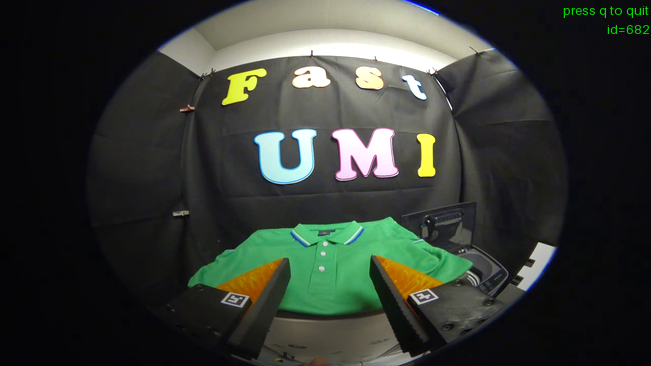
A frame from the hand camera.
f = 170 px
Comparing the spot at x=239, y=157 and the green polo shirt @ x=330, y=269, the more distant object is the spot at x=239, y=157.
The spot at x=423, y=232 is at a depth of 0.469 metres.
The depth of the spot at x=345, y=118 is 0.854 metres.
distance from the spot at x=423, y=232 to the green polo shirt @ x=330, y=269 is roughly 0.400 metres
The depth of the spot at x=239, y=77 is 0.732 metres.
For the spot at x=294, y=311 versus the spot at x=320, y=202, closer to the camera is the spot at x=294, y=311.
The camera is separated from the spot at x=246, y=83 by 0.748 metres.
